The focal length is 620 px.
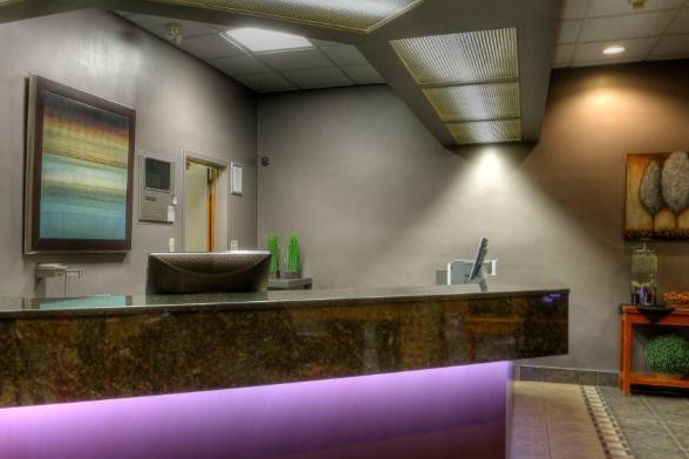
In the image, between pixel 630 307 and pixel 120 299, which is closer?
pixel 120 299

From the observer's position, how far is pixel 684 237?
6.29m

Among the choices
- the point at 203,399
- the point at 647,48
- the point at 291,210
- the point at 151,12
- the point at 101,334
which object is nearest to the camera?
the point at 101,334

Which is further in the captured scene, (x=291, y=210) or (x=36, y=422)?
(x=291, y=210)

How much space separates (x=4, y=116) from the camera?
360cm

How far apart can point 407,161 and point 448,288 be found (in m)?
4.59

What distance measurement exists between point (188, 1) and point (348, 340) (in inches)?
65.0

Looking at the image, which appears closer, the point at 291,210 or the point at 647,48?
the point at 647,48

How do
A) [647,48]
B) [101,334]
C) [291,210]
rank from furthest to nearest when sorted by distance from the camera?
[291,210], [647,48], [101,334]

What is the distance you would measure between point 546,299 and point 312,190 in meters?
4.88

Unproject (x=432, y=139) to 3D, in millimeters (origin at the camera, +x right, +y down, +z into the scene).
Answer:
(948, -982, 7029)

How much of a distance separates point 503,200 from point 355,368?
5022 mm

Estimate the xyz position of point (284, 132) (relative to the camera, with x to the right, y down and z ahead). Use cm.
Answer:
(-73, -114, 736)

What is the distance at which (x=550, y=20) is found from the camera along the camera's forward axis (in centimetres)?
305

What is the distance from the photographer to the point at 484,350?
7.97ft

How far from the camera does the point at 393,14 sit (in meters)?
2.98

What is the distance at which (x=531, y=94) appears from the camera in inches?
191

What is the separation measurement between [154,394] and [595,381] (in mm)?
5650

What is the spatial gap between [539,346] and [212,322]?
4.57 feet

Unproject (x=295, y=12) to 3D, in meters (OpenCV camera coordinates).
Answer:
(-0.23, -0.99, 2.87)

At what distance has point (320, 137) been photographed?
7263mm

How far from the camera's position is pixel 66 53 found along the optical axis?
4125 millimetres

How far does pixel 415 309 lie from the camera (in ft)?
7.44
